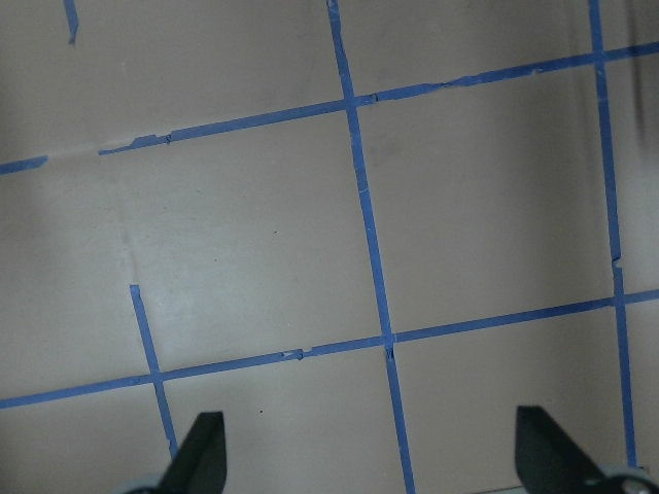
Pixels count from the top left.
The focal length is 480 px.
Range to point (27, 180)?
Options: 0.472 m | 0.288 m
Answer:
0.472 m
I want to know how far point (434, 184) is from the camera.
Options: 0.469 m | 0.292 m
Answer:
0.469 m
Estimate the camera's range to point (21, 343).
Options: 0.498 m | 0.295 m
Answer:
0.498 m
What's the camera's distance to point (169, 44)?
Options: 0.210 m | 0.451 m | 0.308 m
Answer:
0.451 m
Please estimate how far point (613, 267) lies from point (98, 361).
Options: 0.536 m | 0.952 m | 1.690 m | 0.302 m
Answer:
0.536 m
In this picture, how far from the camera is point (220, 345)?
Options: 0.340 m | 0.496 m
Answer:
0.496 m
